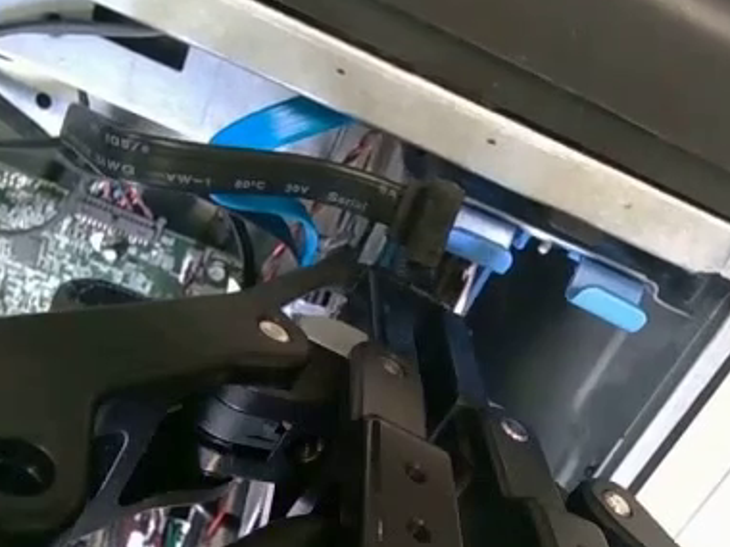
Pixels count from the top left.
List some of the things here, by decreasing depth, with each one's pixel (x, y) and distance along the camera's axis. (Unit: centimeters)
- blue plastic clip: [609, 294], 15.3 cm
- blue flat cable: [285, 123], 13.8 cm

